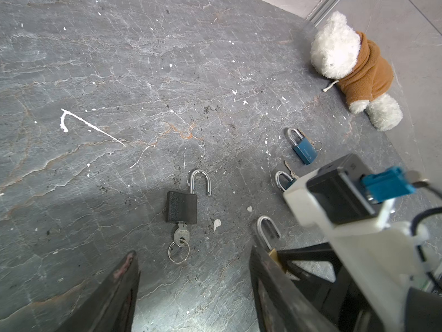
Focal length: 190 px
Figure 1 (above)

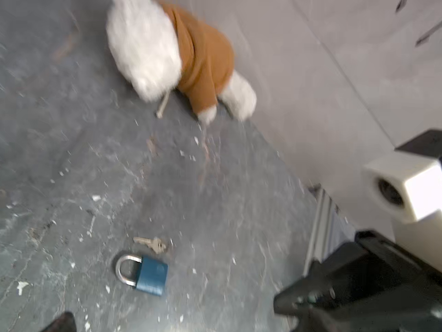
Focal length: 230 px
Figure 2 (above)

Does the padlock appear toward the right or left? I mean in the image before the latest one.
right

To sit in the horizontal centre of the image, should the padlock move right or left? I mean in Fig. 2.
right

